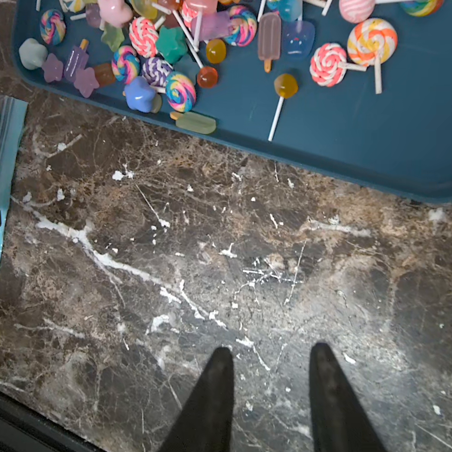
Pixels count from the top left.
In the gripper's frame, what is the left/right and up/down move toward the blue tray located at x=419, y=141? Say it as you would aloud.
Answer:
right nine centimetres / up two centimetres
i need the depth for the blue tray
Say it as you would aloud.
Answer:
nineteen centimetres
